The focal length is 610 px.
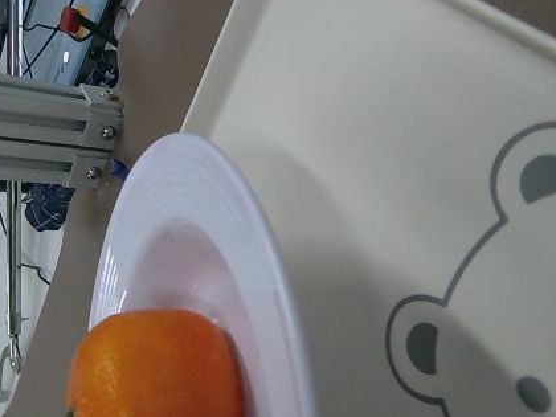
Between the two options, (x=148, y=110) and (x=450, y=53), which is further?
(x=148, y=110)

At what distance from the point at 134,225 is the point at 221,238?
0.256ft

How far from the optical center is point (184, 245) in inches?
8.94

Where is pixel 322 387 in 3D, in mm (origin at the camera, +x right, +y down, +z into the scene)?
(18, 71, 251)

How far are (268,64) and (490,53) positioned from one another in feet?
0.382

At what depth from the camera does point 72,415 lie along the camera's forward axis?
7.30 inches

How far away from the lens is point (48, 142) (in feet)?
1.303

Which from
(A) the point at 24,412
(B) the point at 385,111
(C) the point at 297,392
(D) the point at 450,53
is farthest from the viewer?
(A) the point at 24,412

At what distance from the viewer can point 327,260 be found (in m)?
0.252

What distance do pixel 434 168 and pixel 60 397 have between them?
1.209ft

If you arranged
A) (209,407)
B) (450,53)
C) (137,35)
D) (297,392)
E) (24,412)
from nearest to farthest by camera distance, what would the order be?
1. (297,392)
2. (209,407)
3. (450,53)
4. (137,35)
5. (24,412)

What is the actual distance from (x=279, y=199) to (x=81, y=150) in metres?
0.191

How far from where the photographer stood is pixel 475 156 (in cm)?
20.3

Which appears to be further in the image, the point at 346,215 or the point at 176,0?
the point at 176,0

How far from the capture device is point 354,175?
0.798 feet

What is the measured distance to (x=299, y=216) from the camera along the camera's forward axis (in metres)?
0.266

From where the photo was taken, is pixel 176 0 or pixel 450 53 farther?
pixel 176 0

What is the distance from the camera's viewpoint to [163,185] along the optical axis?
0.751ft

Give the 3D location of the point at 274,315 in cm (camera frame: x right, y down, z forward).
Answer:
(-0.1, 2.5, 14.5)

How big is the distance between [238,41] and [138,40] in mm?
126

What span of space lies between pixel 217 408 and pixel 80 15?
58.6cm

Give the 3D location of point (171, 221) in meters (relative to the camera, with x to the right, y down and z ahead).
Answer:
(-0.040, 0.005, 0.228)

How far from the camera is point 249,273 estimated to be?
168 millimetres
